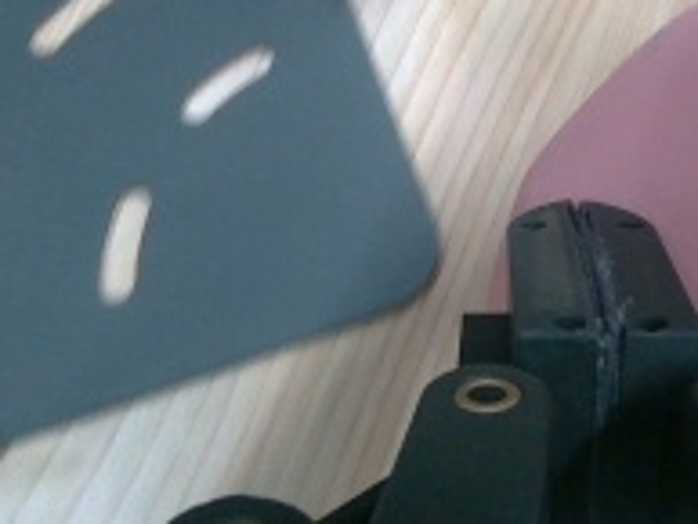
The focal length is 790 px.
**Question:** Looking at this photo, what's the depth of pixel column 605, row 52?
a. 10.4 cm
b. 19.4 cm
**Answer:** b. 19.4 cm

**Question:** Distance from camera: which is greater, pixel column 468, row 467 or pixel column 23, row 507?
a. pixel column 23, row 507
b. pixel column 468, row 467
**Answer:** a. pixel column 23, row 507

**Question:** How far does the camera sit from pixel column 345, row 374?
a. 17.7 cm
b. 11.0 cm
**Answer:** a. 17.7 cm

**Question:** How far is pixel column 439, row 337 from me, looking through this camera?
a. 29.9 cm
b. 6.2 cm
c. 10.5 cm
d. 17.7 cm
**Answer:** d. 17.7 cm

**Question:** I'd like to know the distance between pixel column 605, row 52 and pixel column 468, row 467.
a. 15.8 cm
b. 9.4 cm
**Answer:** a. 15.8 cm

